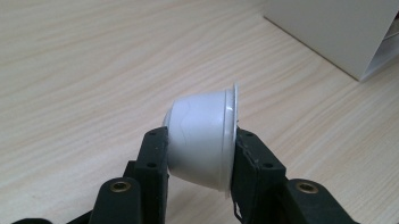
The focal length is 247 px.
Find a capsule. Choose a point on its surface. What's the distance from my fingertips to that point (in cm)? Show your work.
Where the fingertips would meet: pixel (199, 150), depth ≈ 11.2 cm
Capsule: pixel (203, 141), depth ≈ 9.4 cm
Ahead = object depth - fingertip depth = 9.4 - 11.2 = -1.8 cm
Right of the fingertips ≈ 0.0 cm
Down from the fingertips ≈ -0.5 cm
Distance = sqrt(ahead^2 + right^2 + down^2) = sqrt((-1.8)^2 + 0.0^2 + (-0.5)^2) = 1.9 cm
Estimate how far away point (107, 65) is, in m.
0.217
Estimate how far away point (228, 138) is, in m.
0.092
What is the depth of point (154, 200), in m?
0.076
